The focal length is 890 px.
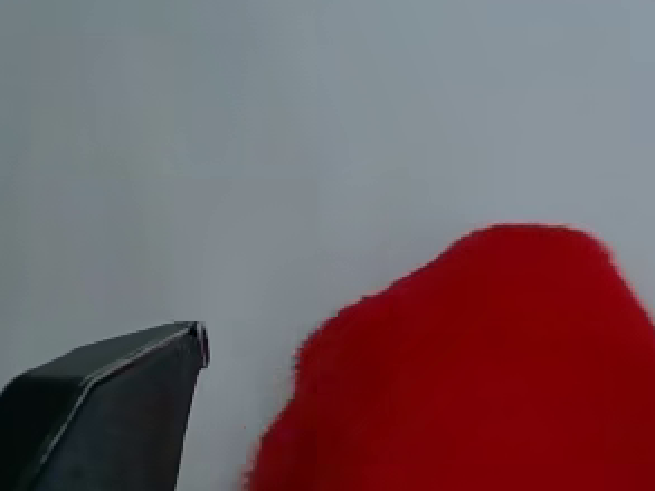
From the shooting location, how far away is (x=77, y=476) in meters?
0.069

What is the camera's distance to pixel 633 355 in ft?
0.412

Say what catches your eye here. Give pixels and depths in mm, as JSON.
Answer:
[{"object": "red plush toy", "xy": [479, 474], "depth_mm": 106}]

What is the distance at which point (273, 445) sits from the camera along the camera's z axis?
0.394 ft

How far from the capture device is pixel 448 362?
0.387ft

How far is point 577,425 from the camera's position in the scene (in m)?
0.113

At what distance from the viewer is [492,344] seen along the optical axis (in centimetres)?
12.0

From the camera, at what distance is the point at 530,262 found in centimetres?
13.4
